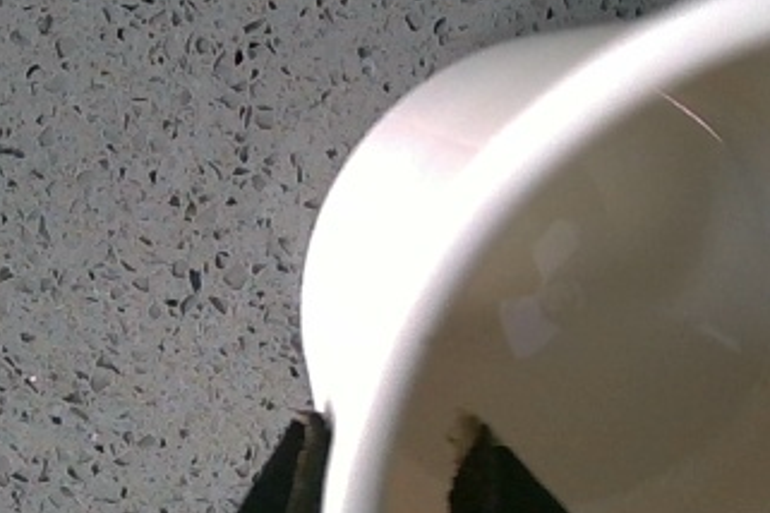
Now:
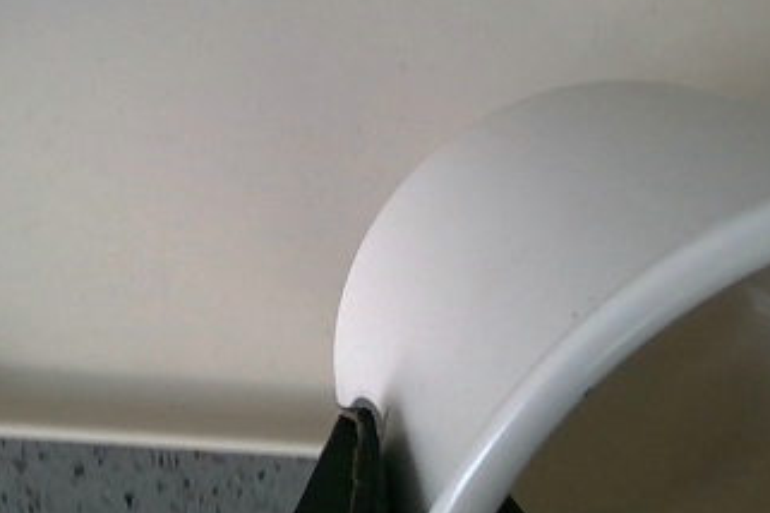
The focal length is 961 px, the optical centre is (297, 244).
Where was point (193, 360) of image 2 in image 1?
out of view
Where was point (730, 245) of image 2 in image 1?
moved
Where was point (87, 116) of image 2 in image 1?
out of view
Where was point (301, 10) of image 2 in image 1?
out of view
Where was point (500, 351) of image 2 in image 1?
moved
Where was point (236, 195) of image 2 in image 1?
out of view
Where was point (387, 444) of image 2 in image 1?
on the gripper
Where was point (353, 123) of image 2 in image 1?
out of view
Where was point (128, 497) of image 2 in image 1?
out of view
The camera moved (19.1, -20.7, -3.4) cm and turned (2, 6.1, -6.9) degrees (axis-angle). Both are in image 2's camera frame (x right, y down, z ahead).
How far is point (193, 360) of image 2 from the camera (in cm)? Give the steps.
Same point in image 1: out of view, so can't triangulate
Estimated depth ≈ 19.4 cm
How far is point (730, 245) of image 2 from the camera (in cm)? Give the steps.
Same point in image 1: it moved, so can't triangulate
Estimated depth ≈ 6.2 cm
